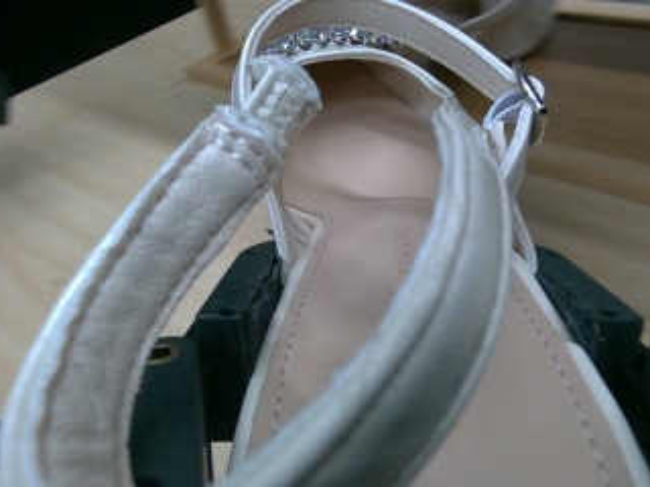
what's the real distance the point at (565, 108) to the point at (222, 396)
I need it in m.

0.285 m

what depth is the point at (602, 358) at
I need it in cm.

Roughly 7.0 cm from the viewpoint.

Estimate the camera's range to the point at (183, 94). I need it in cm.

Roughly 38.8 cm.

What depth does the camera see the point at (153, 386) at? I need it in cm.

It's 6.4 cm away.

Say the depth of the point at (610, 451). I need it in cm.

Roughly 5.9 cm from the viewpoint.

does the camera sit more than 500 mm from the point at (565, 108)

Nope.

